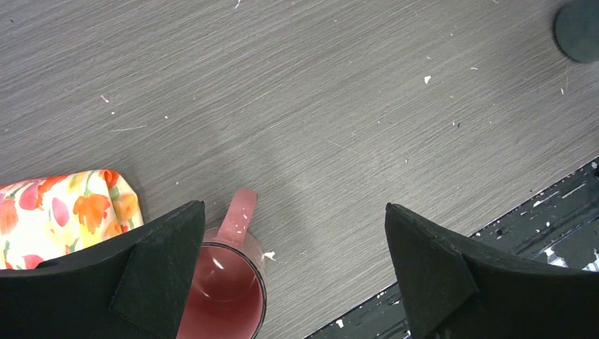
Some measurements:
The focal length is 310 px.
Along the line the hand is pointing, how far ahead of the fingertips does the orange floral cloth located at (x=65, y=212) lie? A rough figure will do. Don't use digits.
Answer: Six centimetres.
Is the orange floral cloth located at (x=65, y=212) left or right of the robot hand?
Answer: Left.
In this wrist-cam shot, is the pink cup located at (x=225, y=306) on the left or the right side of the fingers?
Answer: Left.
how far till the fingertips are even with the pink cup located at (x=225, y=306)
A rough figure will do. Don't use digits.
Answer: One centimetre.
